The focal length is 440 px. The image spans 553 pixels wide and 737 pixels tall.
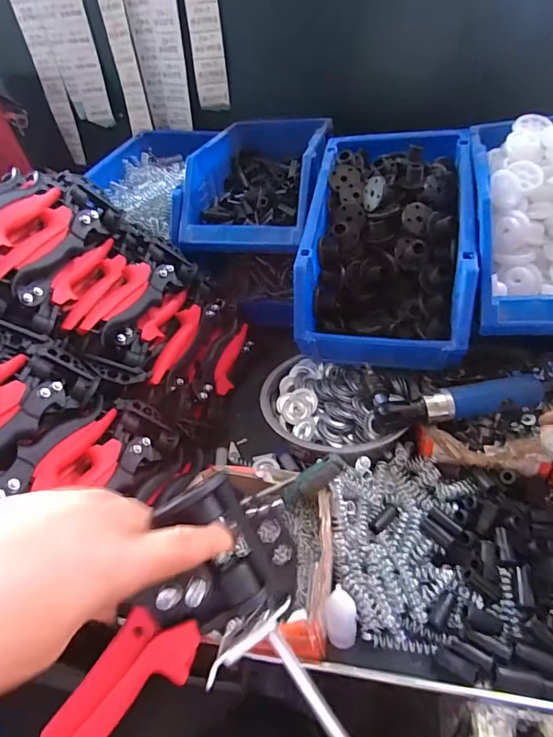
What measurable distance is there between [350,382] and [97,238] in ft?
1.249

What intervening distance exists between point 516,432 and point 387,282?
0.230m

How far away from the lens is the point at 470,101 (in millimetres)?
1064

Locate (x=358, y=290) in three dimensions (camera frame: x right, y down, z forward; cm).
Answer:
(10.5, -10.0, 56.0)

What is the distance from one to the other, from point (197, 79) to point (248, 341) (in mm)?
552

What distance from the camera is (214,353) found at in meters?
0.628

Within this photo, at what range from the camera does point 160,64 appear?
85.7cm

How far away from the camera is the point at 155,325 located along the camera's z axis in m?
0.579

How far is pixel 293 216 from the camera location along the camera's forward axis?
2.104 feet

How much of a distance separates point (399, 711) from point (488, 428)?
513 mm

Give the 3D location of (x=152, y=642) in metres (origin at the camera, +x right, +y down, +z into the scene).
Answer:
(-0.067, 0.149, 0.239)

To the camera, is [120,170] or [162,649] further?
[120,170]

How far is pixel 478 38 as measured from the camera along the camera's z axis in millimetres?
991

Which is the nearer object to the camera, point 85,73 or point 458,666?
point 458,666

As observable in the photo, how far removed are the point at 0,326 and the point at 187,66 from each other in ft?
2.167

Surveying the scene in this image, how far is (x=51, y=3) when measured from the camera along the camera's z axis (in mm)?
818

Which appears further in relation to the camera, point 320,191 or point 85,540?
point 320,191

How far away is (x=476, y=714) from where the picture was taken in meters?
0.319

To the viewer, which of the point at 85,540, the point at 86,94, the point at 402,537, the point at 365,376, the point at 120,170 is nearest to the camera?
the point at 85,540

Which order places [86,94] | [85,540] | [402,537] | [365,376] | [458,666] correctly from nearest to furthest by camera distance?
[85,540] < [458,666] < [402,537] < [365,376] < [86,94]

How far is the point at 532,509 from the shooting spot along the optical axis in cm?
43.1

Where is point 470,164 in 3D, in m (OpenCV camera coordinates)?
(0.244, -0.257, 0.553)

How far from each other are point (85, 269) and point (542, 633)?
0.616 m
